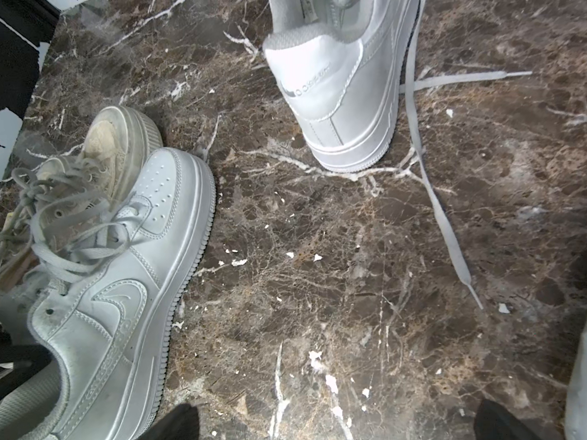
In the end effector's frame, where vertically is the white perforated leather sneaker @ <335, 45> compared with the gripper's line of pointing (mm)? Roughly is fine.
117mm up
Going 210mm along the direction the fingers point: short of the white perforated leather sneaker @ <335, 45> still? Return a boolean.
False
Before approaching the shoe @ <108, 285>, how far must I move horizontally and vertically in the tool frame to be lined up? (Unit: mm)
187mm left, 35mm down
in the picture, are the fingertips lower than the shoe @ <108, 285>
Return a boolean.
True
